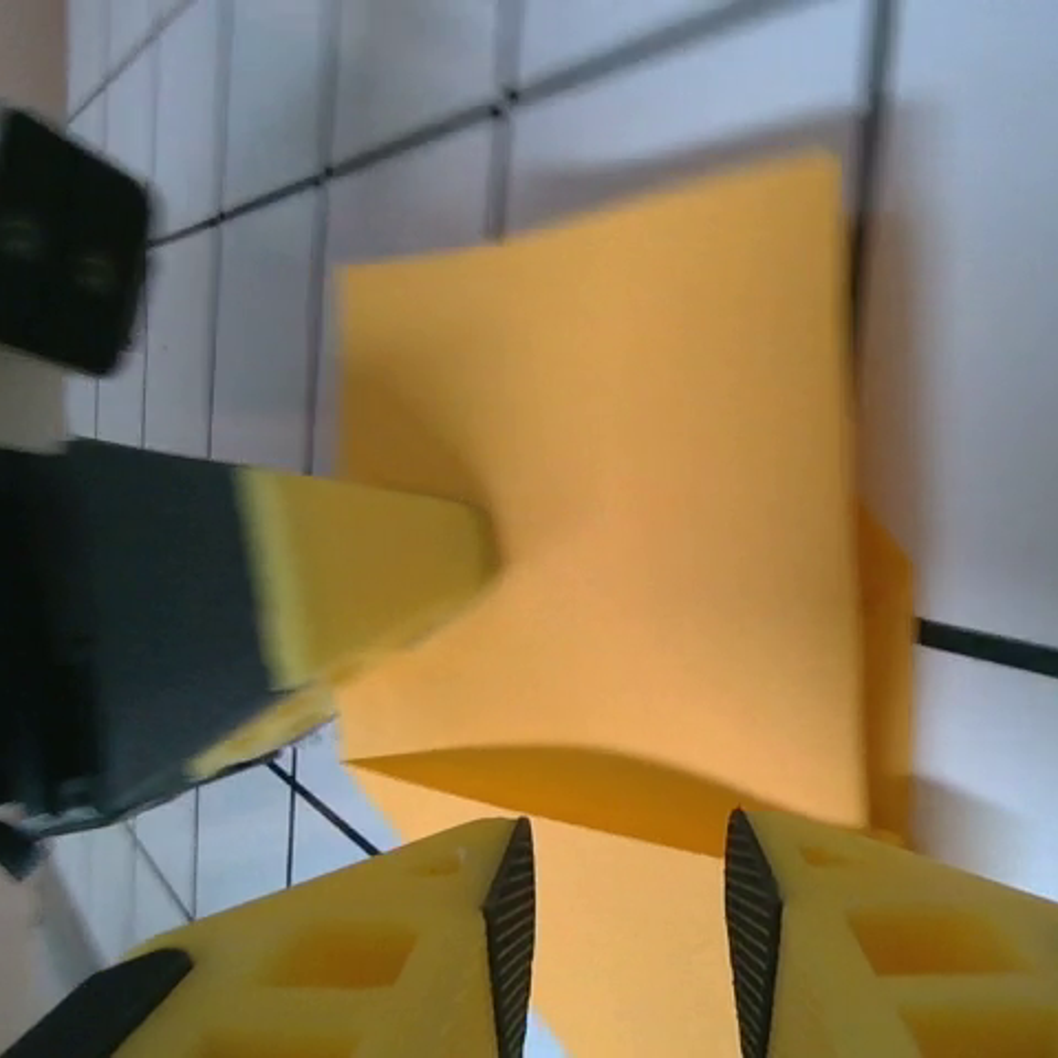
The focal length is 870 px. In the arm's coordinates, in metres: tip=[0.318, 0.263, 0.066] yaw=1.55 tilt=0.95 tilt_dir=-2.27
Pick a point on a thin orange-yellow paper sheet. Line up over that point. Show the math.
Thin orange-yellow paper sheet: pixel (620, 380)
Where the gripper would land: (900, 782)
Gap right in the image: about -0.035 m
Gap up in the image: about 0.064 m
Image right, in the arm's axes = (cos(yaw), sin(yaw)) = (cos(1.55), sin(1.55)) = (0.021, 1.000)
Image up, in the arm's axes = (-sin(yaw), cos(yaw)) = (-1.000, 0.021)
Move = gap right * image right + gap up * image up = -0.035 * (0.021, 1.000) + 0.064 * (-1.000, 0.021) = (-0.065, -0.034) m
Goal = tip + move = (0.318, 0.263) + (-0.065, -0.034) = (0.253, 0.229) m
Length of the move = sqrt((-0.065)^2 + (-0.034)^2) = 0.073 m
Lined up to begin with (within 0.02 m)? 0.073 >= 0.02, so no
